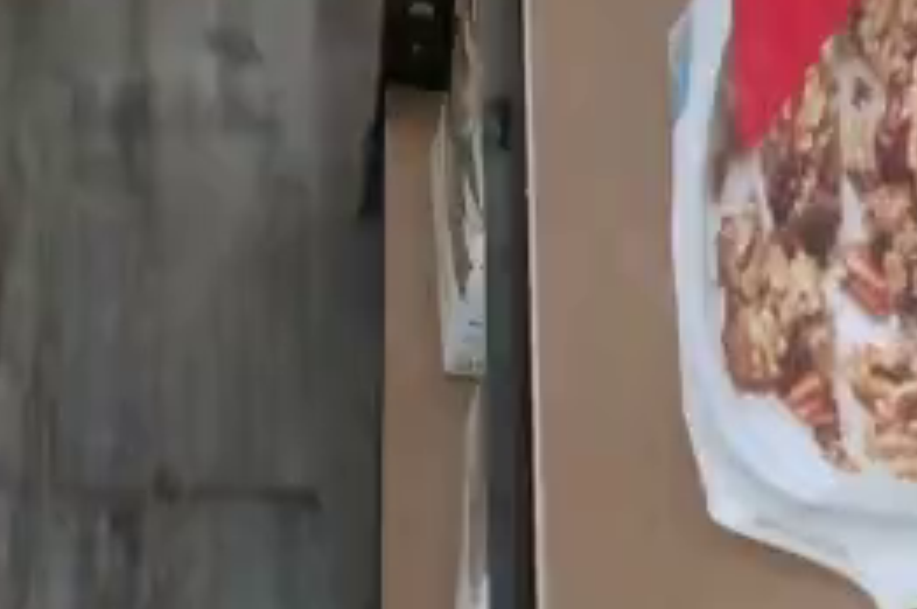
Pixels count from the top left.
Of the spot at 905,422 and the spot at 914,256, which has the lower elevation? spot at 905,422
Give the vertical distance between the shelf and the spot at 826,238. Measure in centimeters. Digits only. 6.2
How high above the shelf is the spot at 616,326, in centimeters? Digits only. 0.0
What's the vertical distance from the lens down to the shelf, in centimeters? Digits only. 29.8
